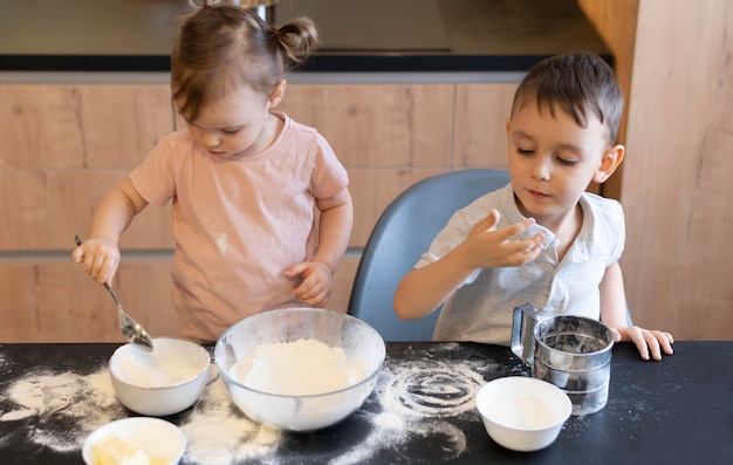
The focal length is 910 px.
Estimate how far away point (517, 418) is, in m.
1.11
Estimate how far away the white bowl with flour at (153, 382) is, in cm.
116.0
